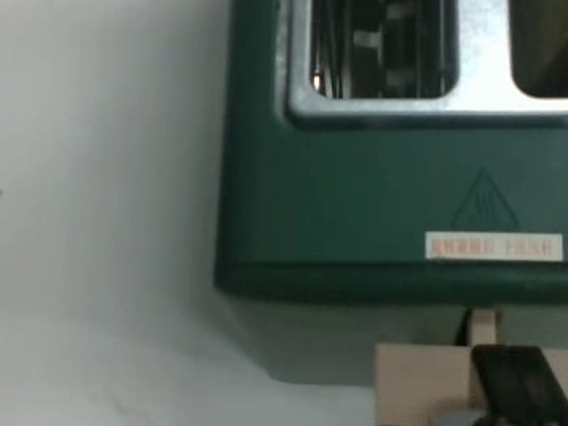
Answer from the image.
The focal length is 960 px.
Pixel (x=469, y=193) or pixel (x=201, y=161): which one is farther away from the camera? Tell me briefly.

Pixel (x=201, y=161) sits farther back.

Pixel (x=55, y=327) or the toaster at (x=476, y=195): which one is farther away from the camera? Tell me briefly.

Pixel (x=55, y=327) sits farther back.

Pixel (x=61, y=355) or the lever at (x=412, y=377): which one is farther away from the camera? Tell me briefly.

Pixel (x=61, y=355) sits farther back.

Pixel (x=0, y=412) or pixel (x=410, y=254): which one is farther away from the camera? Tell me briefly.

Pixel (x=0, y=412) sits farther back.

